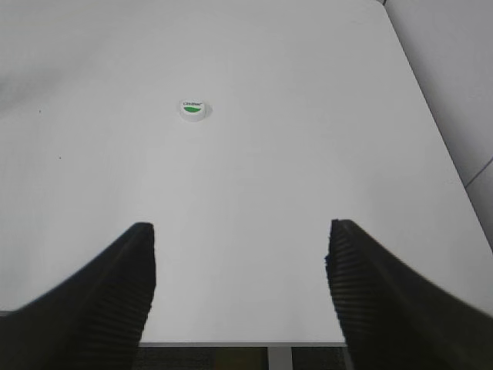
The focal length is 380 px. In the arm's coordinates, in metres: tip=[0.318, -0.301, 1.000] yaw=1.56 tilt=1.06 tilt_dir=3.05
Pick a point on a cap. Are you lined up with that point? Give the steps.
Cap: at (194, 110)
Where the gripper would land if it went straight down: below the picture
Gap right in the picture ≈ -0.024 m
Gap up in the picture ≈ 0.286 m
Picture right, in the arm's axes = (cos(yaw), sin(yaw)) = (cos(1.56), sin(1.56)) = (0.011, 1.000)
Picture up, in the arm's axes = (-sin(yaw), cos(yaw)) = (-1.000, 0.011)
Move = gap right × picture right + gap up × picture up = -0.024 × (0.011, 1.000) + 0.286 × (-1.000, 0.011) = (-0.286, -0.021) m
New position = tip + move = (0.318, -0.301) + (-0.286, -0.021) = (0.032, -0.322) m
Distance to move = √((-0.286)² + (-0.021)²) = 0.287 m
Lined up (within 0.02 m)? 0.287 ≥ 0.02, so no
